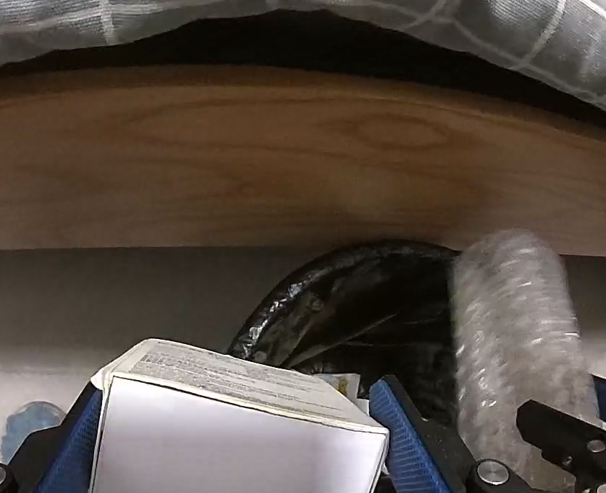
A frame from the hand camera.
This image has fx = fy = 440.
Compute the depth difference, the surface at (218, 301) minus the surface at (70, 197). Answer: 33.6 centimetres
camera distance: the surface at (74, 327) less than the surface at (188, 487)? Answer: No
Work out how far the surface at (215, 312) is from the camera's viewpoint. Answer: 55.4 centimetres
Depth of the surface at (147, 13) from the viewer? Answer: 10.4 centimetres
